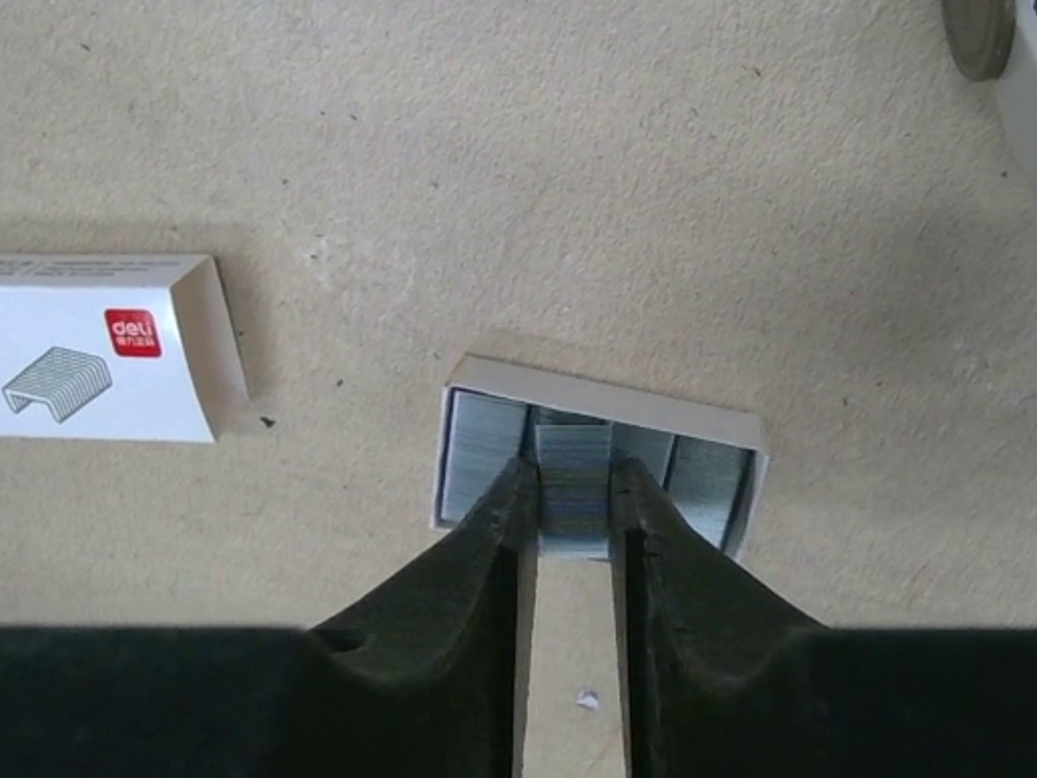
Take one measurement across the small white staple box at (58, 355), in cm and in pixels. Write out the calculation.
True size ~ 3.2 cm
Edge pixels: (58, 255), (58, 438)
Apparent size = 438 - 255 = 183 px
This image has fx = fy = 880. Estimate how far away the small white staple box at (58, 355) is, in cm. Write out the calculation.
Depth = focal length * true size / apparent size = 880 * 3.2 / 183 = 15.4 cm
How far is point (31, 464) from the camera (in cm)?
17.8
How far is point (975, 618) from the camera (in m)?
0.17
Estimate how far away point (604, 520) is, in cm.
15.3
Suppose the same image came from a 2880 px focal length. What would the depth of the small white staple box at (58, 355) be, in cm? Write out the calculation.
Depth = focal length * true size / apparent size = 2880 * 3.2 / 183 = 50.4 cm
